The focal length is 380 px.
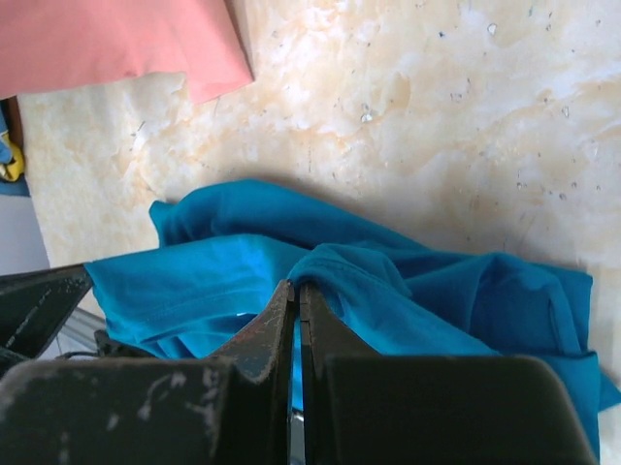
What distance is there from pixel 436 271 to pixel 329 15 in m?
0.177

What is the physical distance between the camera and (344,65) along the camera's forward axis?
24.9cm

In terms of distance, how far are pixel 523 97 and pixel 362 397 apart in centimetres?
21.2

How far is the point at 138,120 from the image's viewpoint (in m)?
0.402

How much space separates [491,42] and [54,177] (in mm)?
609

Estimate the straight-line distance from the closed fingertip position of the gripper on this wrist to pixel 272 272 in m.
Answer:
0.096

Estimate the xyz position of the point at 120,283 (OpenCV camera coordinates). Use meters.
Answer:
(-0.150, 0.038, 0.298)

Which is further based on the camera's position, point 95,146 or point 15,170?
point 15,170

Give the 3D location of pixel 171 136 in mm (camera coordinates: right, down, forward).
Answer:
(-138, -99, 375)

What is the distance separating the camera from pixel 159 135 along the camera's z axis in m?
0.387

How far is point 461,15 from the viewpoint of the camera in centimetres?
20.2

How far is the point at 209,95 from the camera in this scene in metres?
0.326

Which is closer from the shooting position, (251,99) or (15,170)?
(251,99)

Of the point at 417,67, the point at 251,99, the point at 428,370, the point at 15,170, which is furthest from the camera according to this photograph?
the point at 15,170

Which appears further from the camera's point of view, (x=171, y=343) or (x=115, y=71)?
(x=115, y=71)

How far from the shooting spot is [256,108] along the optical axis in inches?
11.91

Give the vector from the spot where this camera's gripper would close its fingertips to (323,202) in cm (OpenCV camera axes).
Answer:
(1.3, -4.3, 12.1)

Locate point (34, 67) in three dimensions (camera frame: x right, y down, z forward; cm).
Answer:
(-22.4, -13.7, 30.5)

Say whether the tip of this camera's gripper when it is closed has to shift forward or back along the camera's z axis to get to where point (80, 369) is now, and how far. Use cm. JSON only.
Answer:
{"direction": "back", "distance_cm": 11.6}

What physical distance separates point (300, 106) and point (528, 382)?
0.268m

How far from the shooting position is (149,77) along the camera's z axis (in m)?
0.372

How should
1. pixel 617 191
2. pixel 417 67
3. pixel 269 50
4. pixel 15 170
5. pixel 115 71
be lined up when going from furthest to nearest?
1. pixel 15 170
2. pixel 115 71
3. pixel 269 50
4. pixel 417 67
5. pixel 617 191

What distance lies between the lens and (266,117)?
299 millimetres

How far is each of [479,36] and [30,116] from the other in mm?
630

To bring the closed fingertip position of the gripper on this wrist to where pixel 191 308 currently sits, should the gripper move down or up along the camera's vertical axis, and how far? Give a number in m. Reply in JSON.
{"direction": "down", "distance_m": 0.033}

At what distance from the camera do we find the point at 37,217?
0.657 meters

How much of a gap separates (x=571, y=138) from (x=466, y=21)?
3.22 inches
